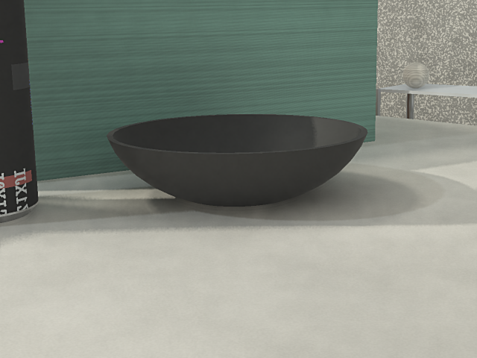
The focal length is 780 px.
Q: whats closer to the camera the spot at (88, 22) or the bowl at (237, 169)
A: the bowl at (237, 169)
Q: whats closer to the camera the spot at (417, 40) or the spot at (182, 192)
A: the spot at (182, 192)
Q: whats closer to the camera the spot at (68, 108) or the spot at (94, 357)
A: the spot at (94, 357)
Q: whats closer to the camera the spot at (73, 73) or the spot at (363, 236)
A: the spot at (363, 236)
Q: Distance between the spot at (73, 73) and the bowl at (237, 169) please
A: 151 mm
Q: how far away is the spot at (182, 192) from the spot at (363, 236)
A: 90 mm
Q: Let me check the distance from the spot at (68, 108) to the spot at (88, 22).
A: 51 mm
